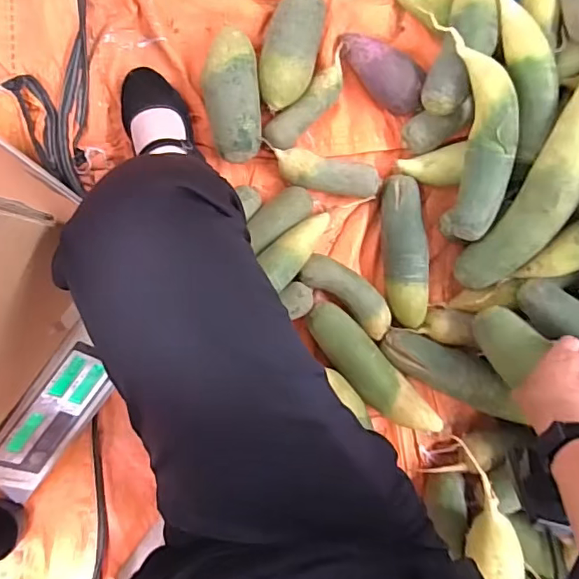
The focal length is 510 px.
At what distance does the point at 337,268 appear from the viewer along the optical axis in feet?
2.290

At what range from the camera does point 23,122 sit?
634 mm

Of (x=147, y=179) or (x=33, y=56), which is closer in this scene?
(x=147, y=179)

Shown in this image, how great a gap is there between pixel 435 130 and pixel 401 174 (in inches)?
3.07

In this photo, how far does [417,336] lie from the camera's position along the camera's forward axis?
0.725m

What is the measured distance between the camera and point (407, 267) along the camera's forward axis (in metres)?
0.713

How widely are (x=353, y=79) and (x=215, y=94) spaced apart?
0.221 metres

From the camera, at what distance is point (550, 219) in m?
0.652

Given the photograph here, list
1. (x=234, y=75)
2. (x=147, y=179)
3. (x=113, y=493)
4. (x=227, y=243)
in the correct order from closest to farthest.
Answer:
1. (x=147, y=179)
2. (x=227, y=243)
3. (x=234, y=75)
4. (x=113, y=493)

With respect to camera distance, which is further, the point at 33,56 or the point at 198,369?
the point at 33,56

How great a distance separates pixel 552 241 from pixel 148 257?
0.580m

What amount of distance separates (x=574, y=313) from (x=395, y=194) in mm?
251

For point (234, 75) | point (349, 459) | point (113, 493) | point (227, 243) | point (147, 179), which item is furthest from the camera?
point (113, 493)

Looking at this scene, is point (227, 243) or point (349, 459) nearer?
point (227, 243)

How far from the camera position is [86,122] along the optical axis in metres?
0.665

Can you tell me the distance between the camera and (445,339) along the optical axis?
2.377 ft

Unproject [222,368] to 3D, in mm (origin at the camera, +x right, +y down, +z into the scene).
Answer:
(-41, 45, 306)

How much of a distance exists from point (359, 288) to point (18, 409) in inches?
17.66

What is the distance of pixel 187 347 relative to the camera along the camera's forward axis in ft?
0.952

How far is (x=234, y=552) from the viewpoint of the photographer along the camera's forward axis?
364 mm

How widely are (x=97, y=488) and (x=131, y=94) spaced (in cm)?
54.2

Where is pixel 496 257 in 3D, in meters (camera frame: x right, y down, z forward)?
(0.252, -0.045, 0.693)

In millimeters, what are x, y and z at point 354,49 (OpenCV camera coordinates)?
(88, -336, 698)
